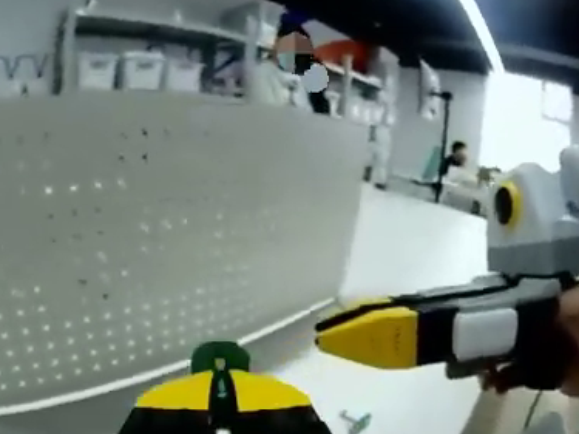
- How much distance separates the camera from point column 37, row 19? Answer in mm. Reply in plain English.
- From the viewpoint of this photo, point column 37, row 19 is 1646 millimeters away.
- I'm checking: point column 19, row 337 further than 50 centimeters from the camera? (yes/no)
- No.
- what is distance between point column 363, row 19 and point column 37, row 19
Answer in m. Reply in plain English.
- In the real scene, point column 363, row 19 and point column 37, row 19 are separated by 3.854 meters, point to point.
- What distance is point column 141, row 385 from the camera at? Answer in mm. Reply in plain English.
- In camera coordinates, point column 141, row 385 has a depth of 378 millimeters.
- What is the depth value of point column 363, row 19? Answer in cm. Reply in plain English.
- Point column 363, row 19 has a depth from the camera of 383.8 centimeters.
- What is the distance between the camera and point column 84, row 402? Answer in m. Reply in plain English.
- Point column 84, row 402 is at a depth of 0.316 meters.
